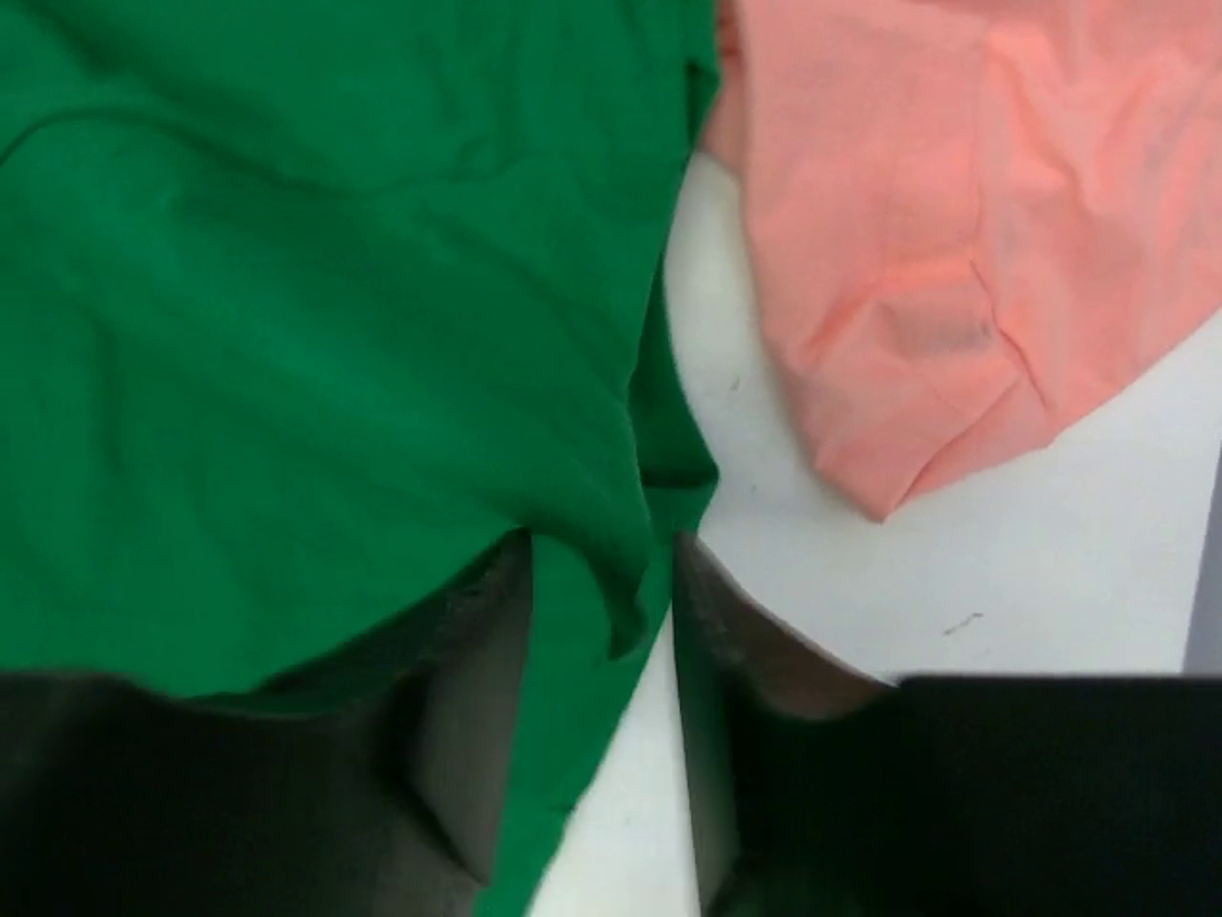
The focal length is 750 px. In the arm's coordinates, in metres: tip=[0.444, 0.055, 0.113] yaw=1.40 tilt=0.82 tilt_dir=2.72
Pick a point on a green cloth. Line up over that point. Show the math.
Green cloth: at (333, 319)
Spot straight below the gripper: (553, 502)
Gap right in the picture ≈ -0.057 m
Gap up in the picture ≈ 0.050 m
Picture right, in the arm's axes = (cos(yaw), sin(yaw)) = (cos(1.40), sin(1.40)) = (0.170, 0.985)
Picture up, in the arm's axes = (-sin(yaw), cos(yaw)) = (-0.985, 0.170)
Move = gap right * picture right + gap up * picture up = -0.057 * (0.170, 0.985) + 0.050 * (-0.985, 0.170) = (-0.059, -0.048) m
Goal = tip + move = (0.444, 0.055) + (-0.059, -0.048) = (0.385, 0.007) m
Length of the move = sqrt((-0.059)^2 + (-0.048)^2) = 0.076 m
Lined up to begin with (within 0.02 m)? 0.076 >= 0.02, so no
